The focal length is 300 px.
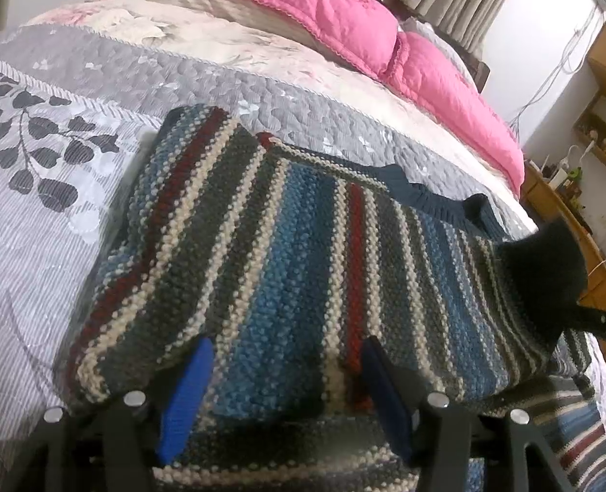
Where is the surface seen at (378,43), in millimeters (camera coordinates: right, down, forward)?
(207, -543, 641)

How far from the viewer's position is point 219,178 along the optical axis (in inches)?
5.78

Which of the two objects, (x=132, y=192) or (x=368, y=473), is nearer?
(x=368, y=473)

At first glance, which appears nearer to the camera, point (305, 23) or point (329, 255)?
point (329, 255)

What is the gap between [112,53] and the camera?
0.722ft

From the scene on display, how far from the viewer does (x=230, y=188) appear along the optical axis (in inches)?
5.89

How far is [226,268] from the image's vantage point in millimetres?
125

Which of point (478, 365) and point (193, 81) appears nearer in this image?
point (478, 365)

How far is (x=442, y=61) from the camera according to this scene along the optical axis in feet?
2.27

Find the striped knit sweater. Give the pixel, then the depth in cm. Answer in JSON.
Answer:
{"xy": [285, 262], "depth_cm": 14.3}

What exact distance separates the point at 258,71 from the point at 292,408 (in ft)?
1.15

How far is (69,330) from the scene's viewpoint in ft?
0.28

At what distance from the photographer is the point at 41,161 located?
0.367ft

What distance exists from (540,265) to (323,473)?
0.811 ft

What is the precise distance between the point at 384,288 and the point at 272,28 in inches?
27.94

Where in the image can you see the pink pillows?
(334,14)

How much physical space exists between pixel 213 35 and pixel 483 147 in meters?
0.82

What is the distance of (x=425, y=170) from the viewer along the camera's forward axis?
335mm

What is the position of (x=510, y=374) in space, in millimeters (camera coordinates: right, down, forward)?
(137, 79, 145)
